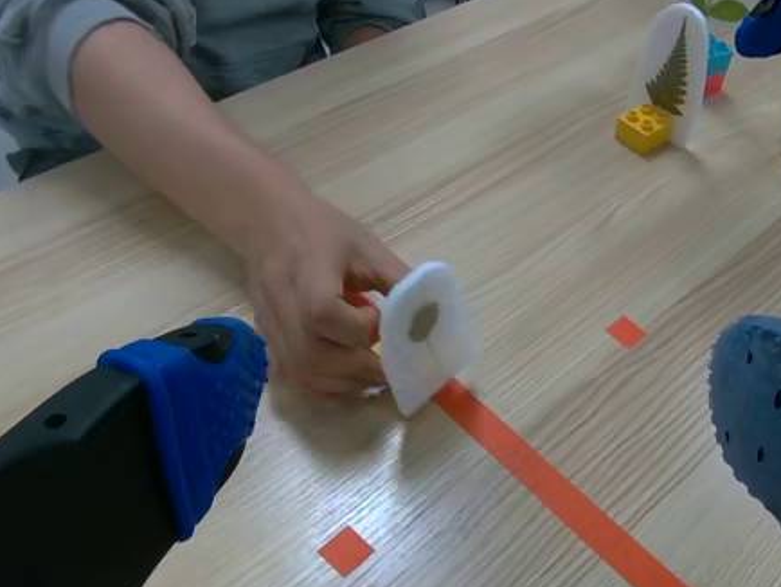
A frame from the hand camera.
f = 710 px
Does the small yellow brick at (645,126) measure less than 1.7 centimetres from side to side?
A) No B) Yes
A
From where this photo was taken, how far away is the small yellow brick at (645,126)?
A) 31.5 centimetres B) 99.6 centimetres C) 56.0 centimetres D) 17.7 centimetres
C
